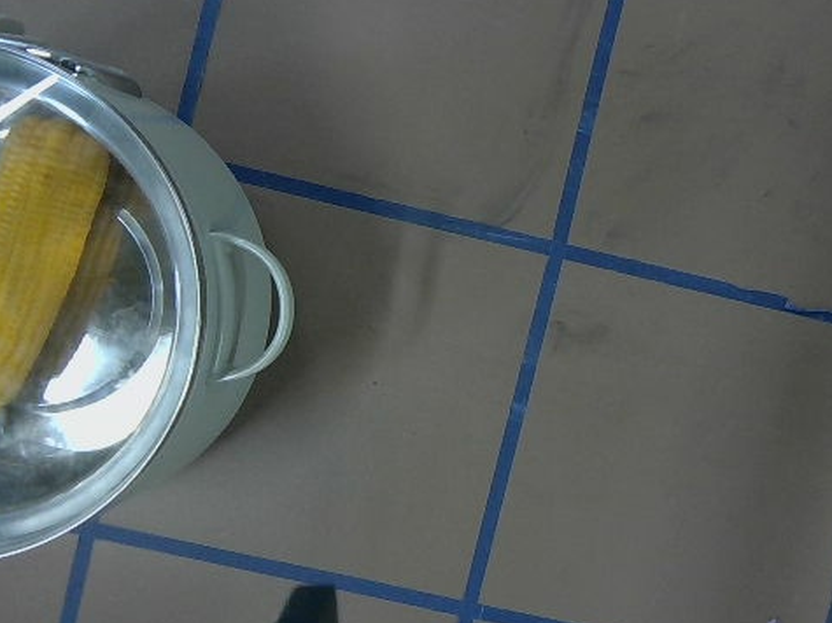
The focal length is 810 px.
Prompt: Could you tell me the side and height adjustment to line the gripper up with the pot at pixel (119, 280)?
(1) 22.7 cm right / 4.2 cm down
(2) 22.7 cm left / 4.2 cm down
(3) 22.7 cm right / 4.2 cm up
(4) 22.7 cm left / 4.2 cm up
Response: (4)

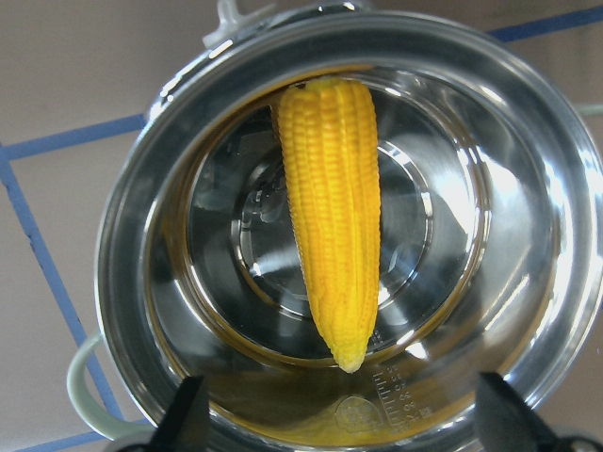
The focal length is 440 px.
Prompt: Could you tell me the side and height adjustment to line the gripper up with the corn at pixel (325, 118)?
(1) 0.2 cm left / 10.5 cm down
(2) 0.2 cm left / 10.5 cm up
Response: (2)

